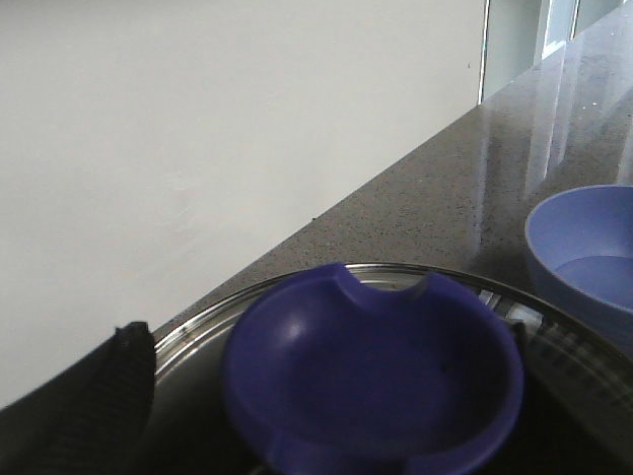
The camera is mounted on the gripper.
Q1. what depth is the spot at pixel (x=431, y=145) at
Measure in m. Leave out the unit.
A1. 0.622

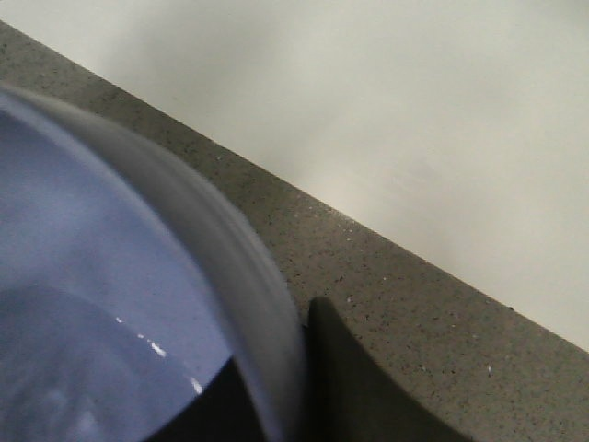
Q2. what depth is the spot at pixel (x=545, y=310) at
Measure in m. Leave out the unit.
A2. 0.379

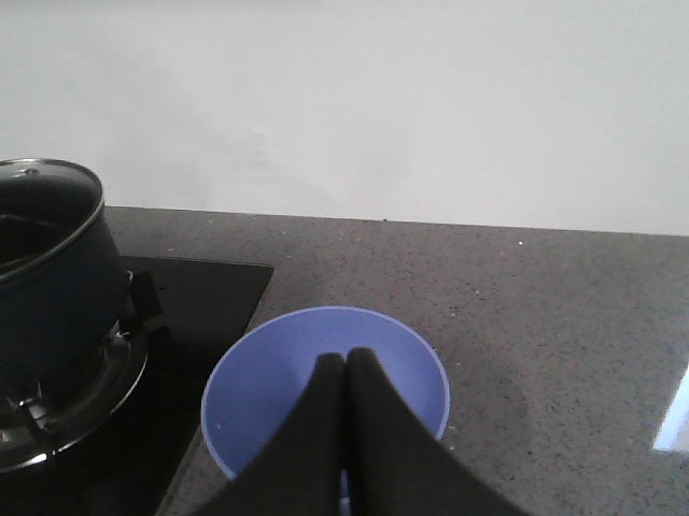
Q3. what depth is the spot at pixel (x=1, y=360) at
Measure in m. Leave out the unit.
A3. 0.322

